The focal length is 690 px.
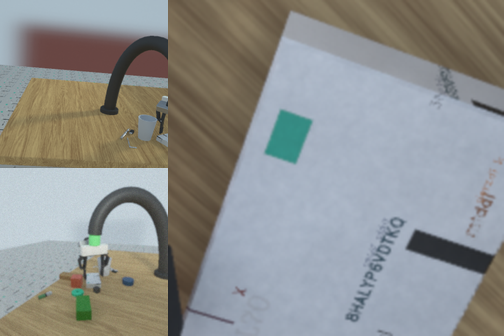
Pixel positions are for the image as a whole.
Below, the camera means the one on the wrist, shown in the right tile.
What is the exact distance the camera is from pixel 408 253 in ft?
0.495

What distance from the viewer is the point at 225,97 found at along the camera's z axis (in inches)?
6.20

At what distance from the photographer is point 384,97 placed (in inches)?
5.28

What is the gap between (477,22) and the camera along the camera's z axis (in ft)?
0.484

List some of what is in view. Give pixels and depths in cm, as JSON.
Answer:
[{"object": "box", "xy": [349, 241], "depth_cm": 15.0}]

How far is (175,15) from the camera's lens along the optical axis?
14.9 centimetres

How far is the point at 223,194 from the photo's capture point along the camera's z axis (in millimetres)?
169
